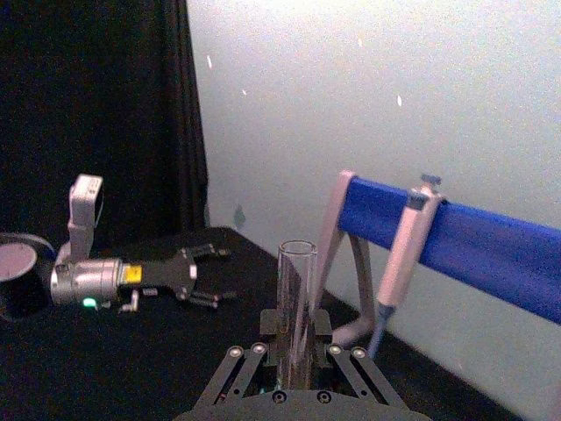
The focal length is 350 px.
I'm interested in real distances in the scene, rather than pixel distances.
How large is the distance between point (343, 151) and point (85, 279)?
0.429 metres

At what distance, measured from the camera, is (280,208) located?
2.558 feet

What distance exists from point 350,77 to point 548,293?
0.405 meters

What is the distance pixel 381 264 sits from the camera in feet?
1.846

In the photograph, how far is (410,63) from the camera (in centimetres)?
45.7

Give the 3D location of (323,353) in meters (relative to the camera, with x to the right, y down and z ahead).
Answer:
(0.018, 0.057, 0.138)

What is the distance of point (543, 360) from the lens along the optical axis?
0.389 metres

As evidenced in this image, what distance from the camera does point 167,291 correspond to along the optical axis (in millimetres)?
455

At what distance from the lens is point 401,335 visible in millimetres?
549

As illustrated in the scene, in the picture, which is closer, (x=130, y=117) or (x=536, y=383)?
(x=536, y=383)

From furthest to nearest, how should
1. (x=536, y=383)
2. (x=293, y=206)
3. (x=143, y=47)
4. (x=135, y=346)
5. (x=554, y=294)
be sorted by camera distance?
(x=143, y=47) → (x=293, y=206) → (x=135, y=346) → (x=536, y=383) → (x=554, y=294)

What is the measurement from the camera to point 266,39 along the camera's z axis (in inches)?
27.66

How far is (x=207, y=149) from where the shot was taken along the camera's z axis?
103.7 centimetres

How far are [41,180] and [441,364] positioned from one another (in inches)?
37.49

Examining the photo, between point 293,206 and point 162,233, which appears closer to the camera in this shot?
point 293,206

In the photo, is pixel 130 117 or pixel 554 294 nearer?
pixel 554 294

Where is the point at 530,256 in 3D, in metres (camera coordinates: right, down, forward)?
(0.203, 0.037, 0.275)

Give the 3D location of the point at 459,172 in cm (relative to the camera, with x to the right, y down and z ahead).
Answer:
(22.7, -4.8, 43.1)

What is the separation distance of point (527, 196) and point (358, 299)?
1.072ft

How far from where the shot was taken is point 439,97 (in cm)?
43.4

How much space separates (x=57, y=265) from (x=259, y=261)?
0.448 metres

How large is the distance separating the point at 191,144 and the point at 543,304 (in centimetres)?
93.7

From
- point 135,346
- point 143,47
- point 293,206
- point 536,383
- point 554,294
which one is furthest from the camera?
point 143,47
